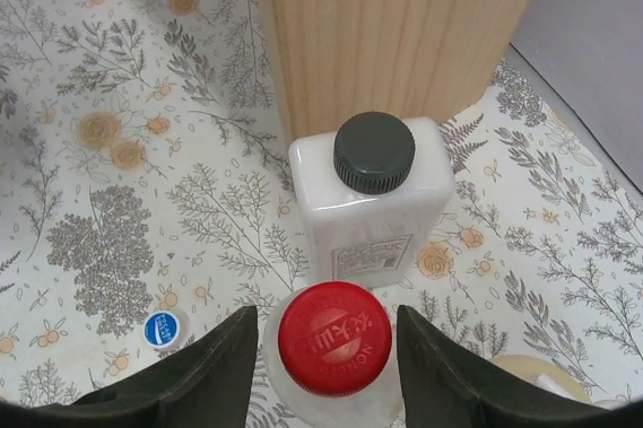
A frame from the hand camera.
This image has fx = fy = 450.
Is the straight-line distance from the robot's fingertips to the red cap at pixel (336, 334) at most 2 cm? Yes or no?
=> no
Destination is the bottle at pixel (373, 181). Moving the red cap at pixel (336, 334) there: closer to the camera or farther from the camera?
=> farther
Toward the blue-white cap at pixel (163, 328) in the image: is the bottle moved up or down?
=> down
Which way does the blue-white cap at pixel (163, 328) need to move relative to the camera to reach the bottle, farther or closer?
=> closer
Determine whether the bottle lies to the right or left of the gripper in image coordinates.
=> right
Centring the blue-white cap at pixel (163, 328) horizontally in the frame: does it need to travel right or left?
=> right
